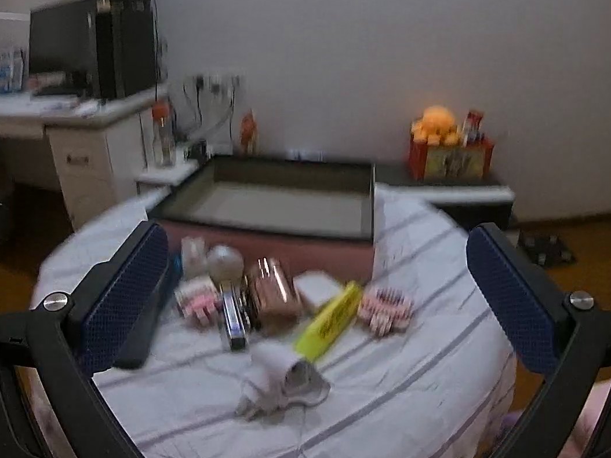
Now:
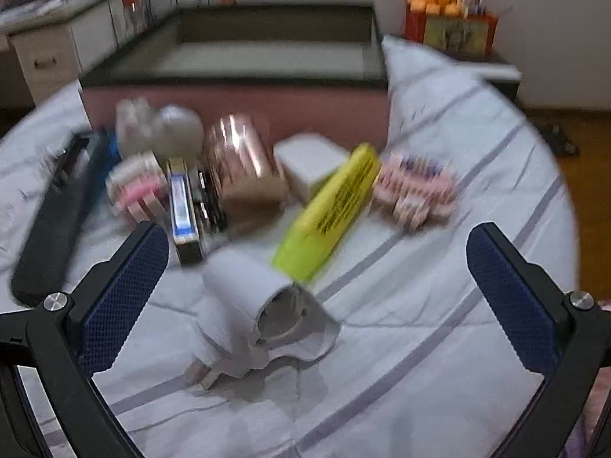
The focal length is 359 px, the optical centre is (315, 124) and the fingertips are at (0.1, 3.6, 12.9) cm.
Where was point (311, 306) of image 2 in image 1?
[314, 374]
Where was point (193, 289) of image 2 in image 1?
[241, 363]
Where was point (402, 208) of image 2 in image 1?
[374, 323]
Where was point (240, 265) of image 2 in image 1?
[276, 349]
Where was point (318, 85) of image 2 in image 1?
[323, 240]
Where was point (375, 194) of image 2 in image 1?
[358, 313]
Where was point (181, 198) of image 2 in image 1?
[232, 310]
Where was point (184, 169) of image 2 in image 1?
[230, 288]
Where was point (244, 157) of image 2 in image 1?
[275, 287]
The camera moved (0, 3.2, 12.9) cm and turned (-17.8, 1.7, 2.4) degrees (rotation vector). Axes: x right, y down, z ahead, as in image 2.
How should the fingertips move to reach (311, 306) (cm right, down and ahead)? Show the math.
In image 1: (314, 374)
Lens distortion: too large to triangulate
Depth by eye ~ 14.7 cm
Right of the camera ~ -0.1 cm
Down from the camera ~ 8.2 cm
From the fingertips = (right, down, depth) - fingertips = (-0.1, 8.2, 14.7) - (0.1, 3.6, 12.9) = (-0.2, 4.6, 1.8) cm
Between the fingers? no
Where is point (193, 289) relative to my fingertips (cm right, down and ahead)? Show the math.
In image 1: (241, 363)
Lens distortion: too large to triangulate
Depth by eye ~ 16.7 cm
Right of the camera ~ -6.4 cm
Down from the camera ~ 8.7 cm
From the fingertips = (right, down, depth) - fingertips = (-6.4, 8.7, 16.7) - (0.1, 3.6, 12.9) = (-6.5, 5.1, 3.8) cm
Between the fingers? no
